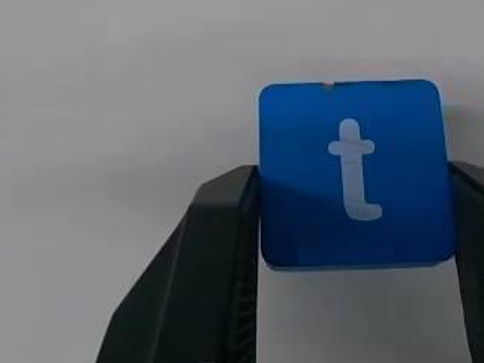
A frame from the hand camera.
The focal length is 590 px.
how wide would u say the blue block is
A. 5.0 cm
B. 3.0 cm
C. 8.4 cm
D. 1.8 cm
B. 3.0 cm
